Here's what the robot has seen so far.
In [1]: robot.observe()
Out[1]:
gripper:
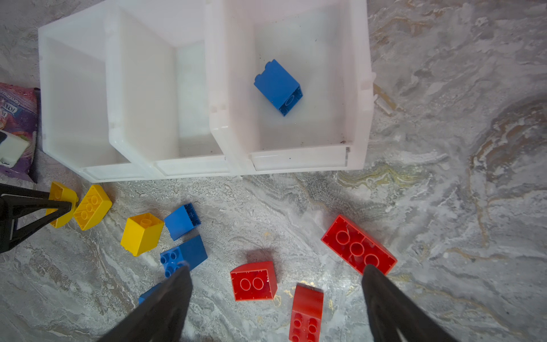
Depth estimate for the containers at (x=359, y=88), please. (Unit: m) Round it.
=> 0.13
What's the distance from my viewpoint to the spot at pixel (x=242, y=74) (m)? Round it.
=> 0.19
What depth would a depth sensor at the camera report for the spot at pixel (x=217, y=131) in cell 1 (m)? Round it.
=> 0.17
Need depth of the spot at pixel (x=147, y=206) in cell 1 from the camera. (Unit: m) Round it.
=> 0.29
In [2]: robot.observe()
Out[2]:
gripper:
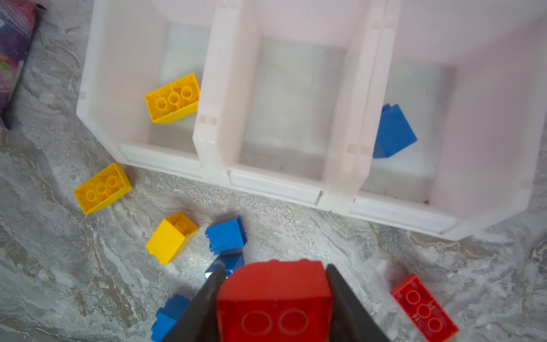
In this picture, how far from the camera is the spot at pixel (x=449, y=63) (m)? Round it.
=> 0.20
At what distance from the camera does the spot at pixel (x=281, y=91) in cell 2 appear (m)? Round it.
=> 0.23
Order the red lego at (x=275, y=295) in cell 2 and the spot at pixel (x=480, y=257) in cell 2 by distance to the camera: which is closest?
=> red lego at (x=275, y=295) in cell 2
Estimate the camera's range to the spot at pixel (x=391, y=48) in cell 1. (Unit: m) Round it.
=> 0.20
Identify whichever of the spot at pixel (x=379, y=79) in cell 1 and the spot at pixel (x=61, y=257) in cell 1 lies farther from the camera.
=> spot at pixel (x=61, y=257) in cell 1
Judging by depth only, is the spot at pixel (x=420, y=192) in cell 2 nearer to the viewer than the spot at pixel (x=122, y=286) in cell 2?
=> Yes.
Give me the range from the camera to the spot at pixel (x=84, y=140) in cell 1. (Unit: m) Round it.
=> 0.26
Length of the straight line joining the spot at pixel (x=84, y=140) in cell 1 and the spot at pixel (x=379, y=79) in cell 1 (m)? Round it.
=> 0.38
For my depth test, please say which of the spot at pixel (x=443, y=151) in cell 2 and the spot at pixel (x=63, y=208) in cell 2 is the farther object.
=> spot at pixel (x=63, y=208) in cell 2
